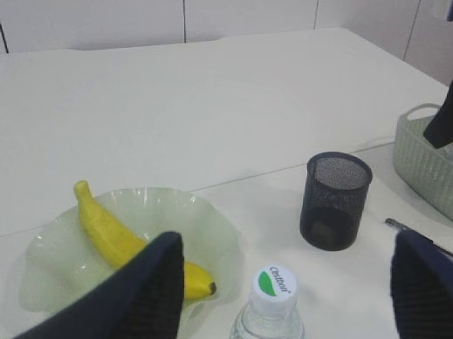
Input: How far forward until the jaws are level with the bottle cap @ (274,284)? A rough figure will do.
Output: 139 mm
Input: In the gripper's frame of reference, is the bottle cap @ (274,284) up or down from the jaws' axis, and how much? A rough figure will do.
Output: down by 119 mm
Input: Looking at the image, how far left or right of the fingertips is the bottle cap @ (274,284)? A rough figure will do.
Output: left by 7 mm
